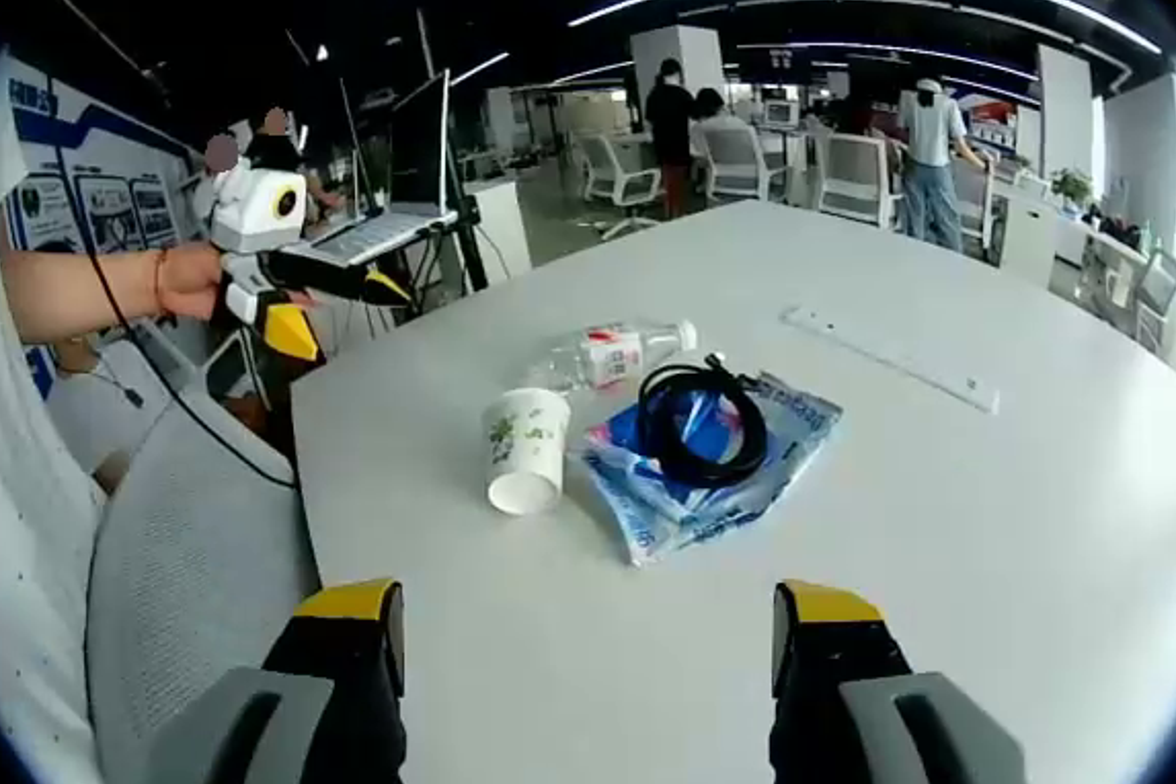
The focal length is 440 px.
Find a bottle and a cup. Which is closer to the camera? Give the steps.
Bottle: pixel (594, 356), depth ~ 41.2 cm
Cup: pixel (526, 421), depth ~ 31.9 cm
Comparison: 31.9 < 41.2
Closer to the camera: cup
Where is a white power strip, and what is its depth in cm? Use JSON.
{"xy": [846, 333], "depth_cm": 45.5}
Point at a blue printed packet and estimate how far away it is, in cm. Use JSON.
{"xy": [663, 514], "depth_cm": 28.5}
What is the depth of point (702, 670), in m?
0.20
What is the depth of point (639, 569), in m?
0.27
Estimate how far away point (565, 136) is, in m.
4.88
